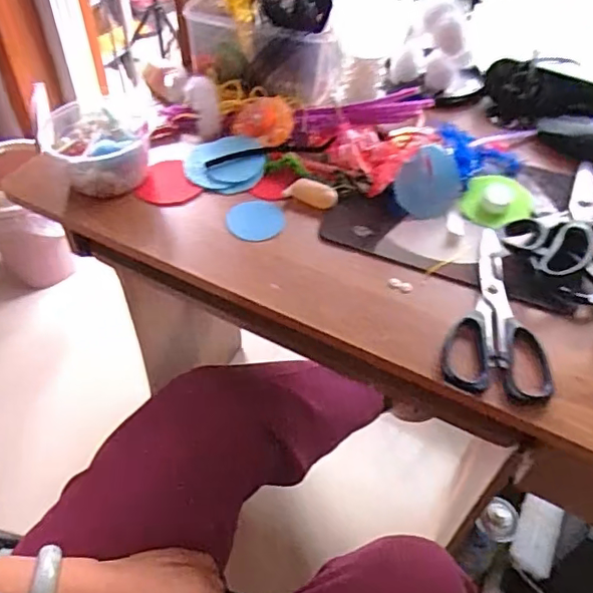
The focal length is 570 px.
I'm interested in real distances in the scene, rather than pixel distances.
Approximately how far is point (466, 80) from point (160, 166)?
0.416 m

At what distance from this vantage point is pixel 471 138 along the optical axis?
0.630 meters

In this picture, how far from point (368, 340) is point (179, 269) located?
188mm

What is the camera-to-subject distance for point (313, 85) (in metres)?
0.701

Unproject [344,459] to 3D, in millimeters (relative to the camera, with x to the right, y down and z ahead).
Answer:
(126, 429, 1527)

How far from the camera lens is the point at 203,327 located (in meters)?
0.938

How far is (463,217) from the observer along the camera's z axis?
1.881 feet

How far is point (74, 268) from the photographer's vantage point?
1.370 meters

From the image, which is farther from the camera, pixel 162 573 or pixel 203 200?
pixel 203 200

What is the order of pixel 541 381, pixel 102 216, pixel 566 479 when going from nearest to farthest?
pixel 541 381, pixel 566 479, pixel 102 216

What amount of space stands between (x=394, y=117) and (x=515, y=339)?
31.0cm

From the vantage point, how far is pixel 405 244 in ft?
1.812

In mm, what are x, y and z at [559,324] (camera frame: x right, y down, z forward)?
(232, 24, 508)

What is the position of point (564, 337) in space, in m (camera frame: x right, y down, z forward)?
(0.232, 0.035, 0.500)

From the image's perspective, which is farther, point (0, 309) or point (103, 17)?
point (103, 17)

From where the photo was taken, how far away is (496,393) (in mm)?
445

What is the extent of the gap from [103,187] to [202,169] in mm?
106

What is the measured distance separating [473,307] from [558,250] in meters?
0.101

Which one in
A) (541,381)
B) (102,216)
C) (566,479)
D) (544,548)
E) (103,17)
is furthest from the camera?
(103,17)

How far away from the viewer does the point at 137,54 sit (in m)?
1.968

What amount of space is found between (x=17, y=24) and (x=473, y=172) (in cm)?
127.1

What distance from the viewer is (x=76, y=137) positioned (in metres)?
0.576

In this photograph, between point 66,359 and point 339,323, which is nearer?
point 339,323
